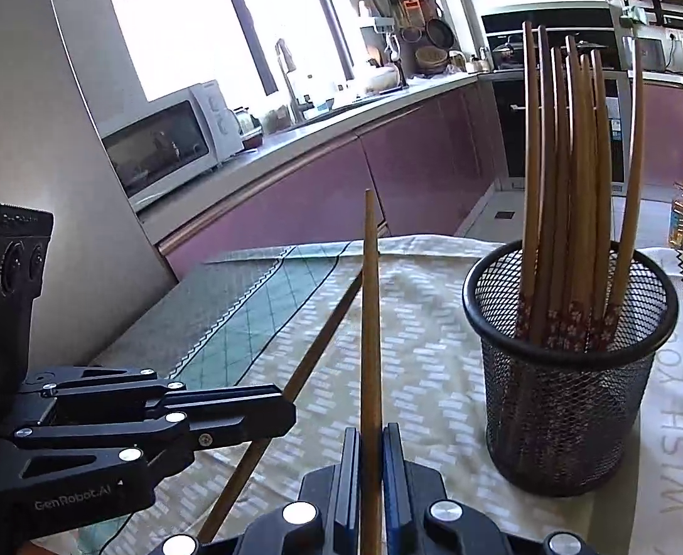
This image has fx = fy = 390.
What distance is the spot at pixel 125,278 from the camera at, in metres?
0.532 metres.
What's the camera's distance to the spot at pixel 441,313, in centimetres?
29.1 centimetres.
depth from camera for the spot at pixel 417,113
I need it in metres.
1.464 metres.
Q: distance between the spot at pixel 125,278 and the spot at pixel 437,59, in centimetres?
260.5 centimetres.
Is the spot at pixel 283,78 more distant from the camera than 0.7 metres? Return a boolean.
True
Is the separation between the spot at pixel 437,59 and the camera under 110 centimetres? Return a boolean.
False
